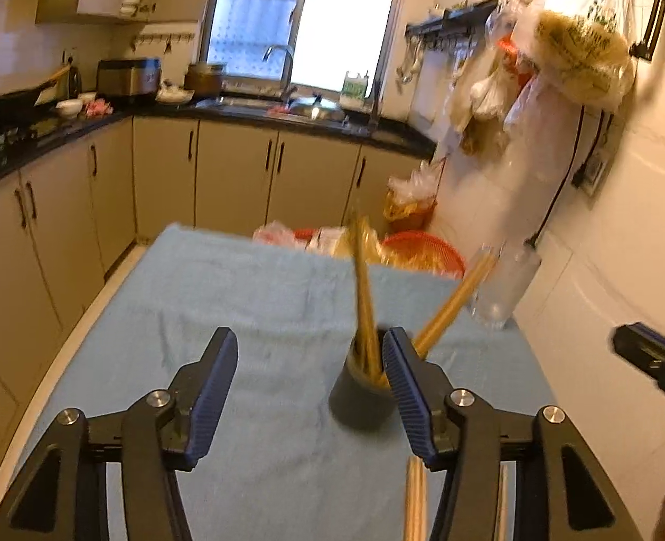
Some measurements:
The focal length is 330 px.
If you measured from the camera, would the dark cup @ (359, 397) or point (138, 339) be closer?
Answer: the dark cup @ (359, 397)
If you measured from the camera, would the red basket @ (423, 245) or the light blue cloth @ (227, 290) be closer?
Answer: the light blue cloth
If you measured from the camera, would point (275, 437) or the counter @ (48, 136) be closer?
Answer: point (275, 437)
If you measured from the camera, would point (581, 267) or point (121, 114) be closer?
Answer: point (581, 267)
If you measured from the camera, would point (302, 494) or point (375, 155) be closer?
Answer: point (302, 494)
